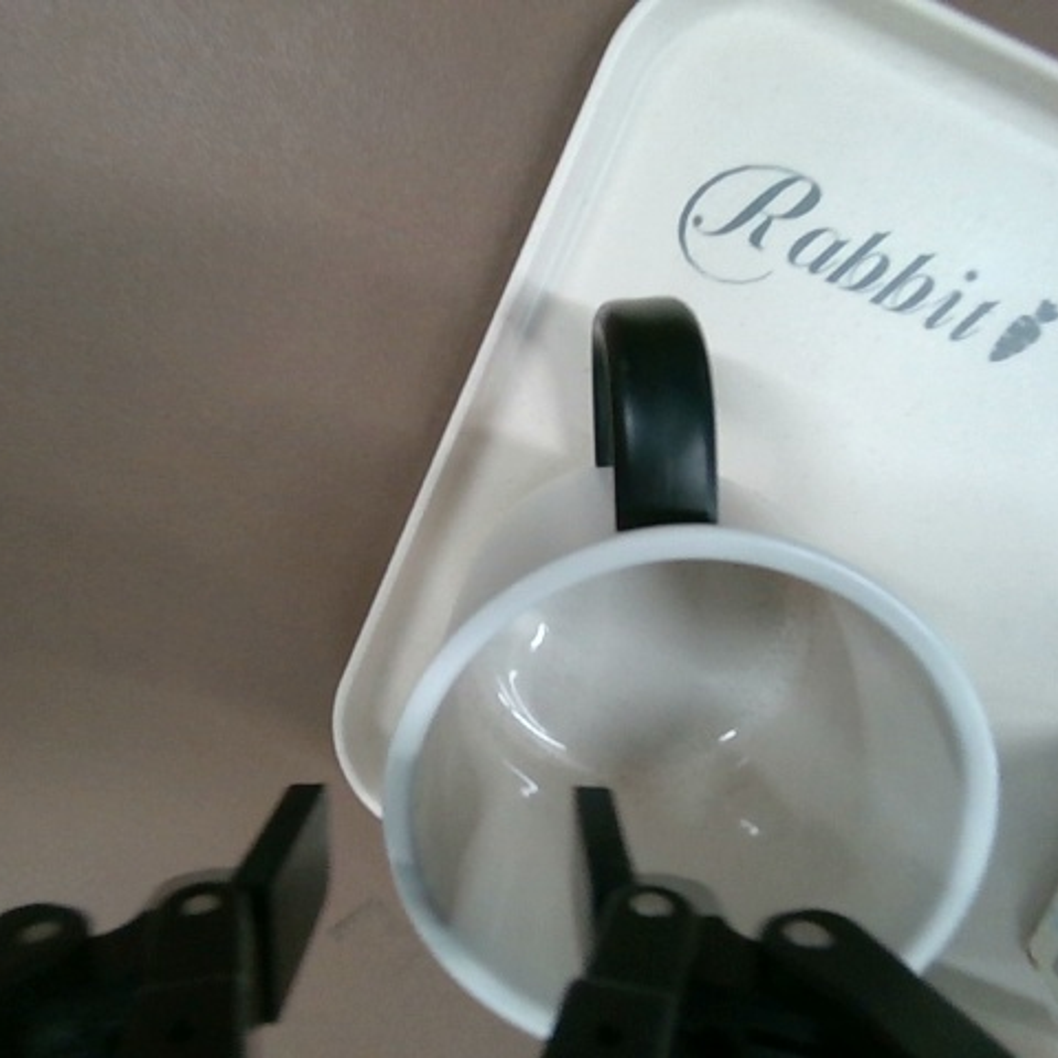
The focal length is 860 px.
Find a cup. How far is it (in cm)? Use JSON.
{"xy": [785, 732], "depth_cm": 20.3}
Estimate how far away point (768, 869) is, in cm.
17.8
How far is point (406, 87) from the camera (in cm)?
18.6
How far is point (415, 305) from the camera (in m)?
0.198
